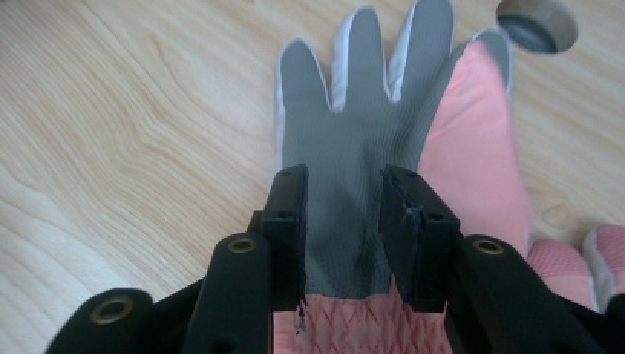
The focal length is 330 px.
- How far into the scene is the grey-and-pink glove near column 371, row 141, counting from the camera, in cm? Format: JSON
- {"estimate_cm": 12.0}
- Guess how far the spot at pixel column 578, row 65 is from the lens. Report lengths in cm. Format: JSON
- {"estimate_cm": 19.4}
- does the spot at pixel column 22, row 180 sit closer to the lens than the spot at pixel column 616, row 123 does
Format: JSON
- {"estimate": true}
